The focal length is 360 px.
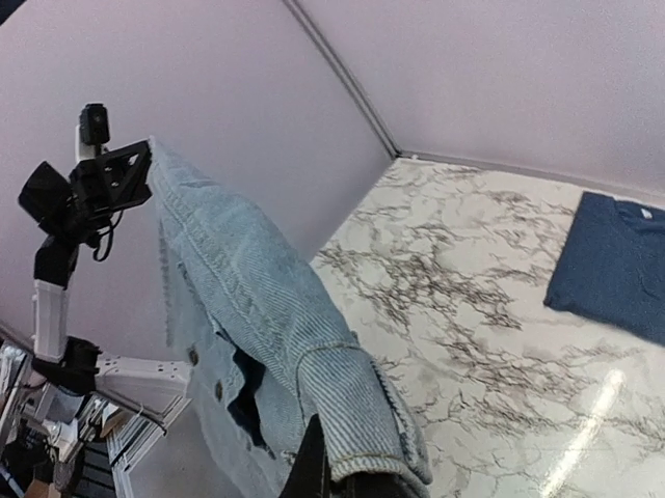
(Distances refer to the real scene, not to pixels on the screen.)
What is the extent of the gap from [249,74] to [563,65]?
2.148 feet

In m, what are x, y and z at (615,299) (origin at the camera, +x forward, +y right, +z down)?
(0.393, 0.420, 0.076)

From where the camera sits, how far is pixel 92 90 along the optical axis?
1.931 feet

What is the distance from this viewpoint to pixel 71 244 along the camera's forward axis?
0.416 meters

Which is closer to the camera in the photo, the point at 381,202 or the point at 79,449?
the point at 381,202

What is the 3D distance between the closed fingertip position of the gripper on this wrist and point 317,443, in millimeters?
18

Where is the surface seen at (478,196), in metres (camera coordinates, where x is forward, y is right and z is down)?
(0.716, 0.332, -0.108)

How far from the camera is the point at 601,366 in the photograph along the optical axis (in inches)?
14.69

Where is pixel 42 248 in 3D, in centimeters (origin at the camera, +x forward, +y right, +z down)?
(39.4, -39.4, 0.2)

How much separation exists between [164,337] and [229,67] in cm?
67.6

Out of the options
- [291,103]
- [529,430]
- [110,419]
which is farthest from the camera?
[110,419]

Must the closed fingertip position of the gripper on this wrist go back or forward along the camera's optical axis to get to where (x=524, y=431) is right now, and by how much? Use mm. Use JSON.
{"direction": "forward", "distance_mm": 297}

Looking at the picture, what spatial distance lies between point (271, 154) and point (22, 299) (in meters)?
0.701

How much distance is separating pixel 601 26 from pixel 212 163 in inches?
30.99

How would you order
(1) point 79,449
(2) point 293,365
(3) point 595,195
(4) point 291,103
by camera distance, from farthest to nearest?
(1) point 79,449, (4) point 291,103, (3) point 595,195, (2) point 293,365

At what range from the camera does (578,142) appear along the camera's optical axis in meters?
0.521

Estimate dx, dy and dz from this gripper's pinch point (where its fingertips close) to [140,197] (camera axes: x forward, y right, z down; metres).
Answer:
(0.311, -0.230, -0.113)

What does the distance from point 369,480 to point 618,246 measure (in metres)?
0.589

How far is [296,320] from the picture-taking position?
0.115m

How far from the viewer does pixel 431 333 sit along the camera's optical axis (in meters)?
0.584

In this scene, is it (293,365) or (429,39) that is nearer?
(293,365)

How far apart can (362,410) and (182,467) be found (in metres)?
0.850

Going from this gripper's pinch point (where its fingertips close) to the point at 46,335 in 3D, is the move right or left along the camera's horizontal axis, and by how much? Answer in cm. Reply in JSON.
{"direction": "left", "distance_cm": 46.3}

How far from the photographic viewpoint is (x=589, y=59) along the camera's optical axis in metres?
0.384

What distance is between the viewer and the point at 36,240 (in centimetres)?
60.9

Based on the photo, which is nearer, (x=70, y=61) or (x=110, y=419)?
(x=70, y=61)

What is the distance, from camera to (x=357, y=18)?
0.673 metres
